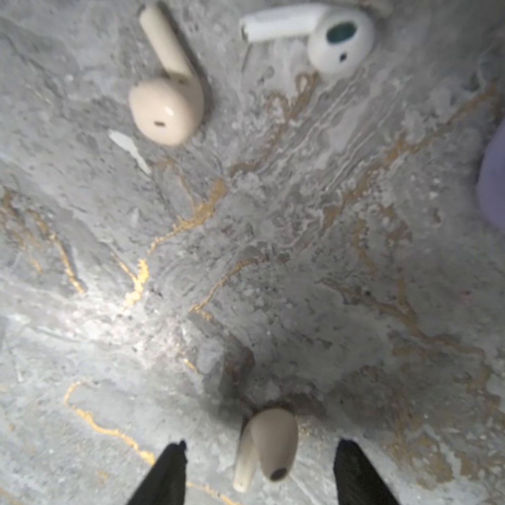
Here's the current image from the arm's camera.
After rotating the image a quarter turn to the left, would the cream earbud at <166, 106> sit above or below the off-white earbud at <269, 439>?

Below

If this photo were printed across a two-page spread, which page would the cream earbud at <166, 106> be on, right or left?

Left

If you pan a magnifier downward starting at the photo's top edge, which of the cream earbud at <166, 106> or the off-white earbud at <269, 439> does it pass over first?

The cream earbud

